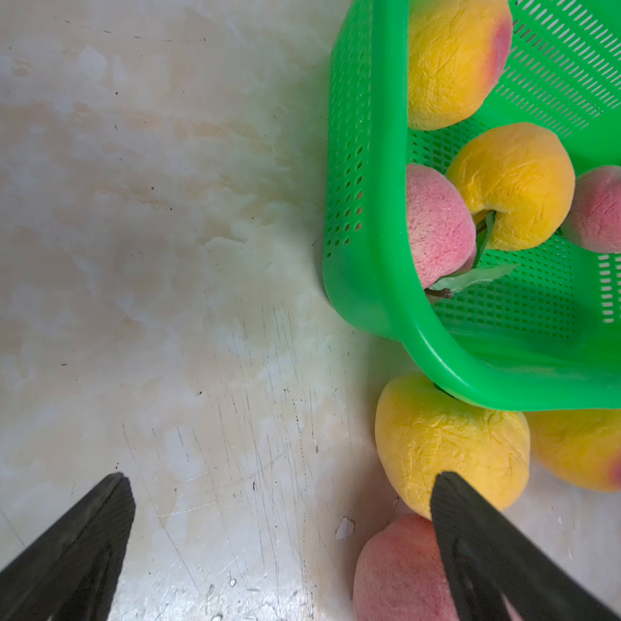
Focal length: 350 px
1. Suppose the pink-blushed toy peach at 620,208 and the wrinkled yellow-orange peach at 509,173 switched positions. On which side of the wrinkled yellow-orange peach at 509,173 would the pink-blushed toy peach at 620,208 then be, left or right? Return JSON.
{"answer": "left"}
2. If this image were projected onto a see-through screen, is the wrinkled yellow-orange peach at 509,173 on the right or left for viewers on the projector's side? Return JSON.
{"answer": "right"}
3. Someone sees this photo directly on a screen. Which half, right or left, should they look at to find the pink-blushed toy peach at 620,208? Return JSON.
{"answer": "right"}
